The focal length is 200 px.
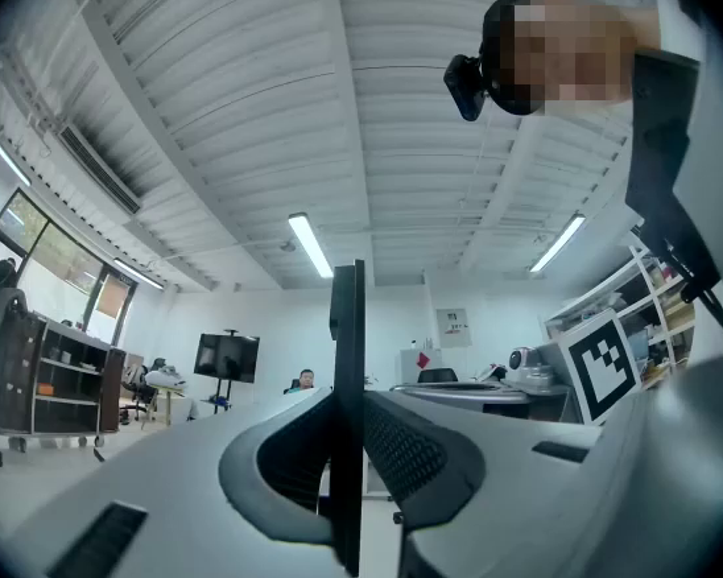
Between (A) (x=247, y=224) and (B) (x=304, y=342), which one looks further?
(B) (x=304, y=342)

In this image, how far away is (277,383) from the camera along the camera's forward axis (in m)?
3.099

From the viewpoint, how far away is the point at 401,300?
144.90 inches

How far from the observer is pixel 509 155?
148.8 cm

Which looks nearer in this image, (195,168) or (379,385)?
(195,168)

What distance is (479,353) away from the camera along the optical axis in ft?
9.574

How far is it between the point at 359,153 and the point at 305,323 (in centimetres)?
295.0

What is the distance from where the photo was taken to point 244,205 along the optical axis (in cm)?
200.0

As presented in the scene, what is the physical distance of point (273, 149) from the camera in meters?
1.500

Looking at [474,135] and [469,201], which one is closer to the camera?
[474,135]

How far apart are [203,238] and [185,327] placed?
2361 mm

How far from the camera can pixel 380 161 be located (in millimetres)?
1686

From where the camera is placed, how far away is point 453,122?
1.310 m

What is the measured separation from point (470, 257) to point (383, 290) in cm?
164.9

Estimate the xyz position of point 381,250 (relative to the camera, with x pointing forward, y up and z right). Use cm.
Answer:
(285.4, 56.9, 30.0)

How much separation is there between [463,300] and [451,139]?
2551mm

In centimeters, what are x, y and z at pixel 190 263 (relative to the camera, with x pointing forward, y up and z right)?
(282.8, 44.2, -302.6)
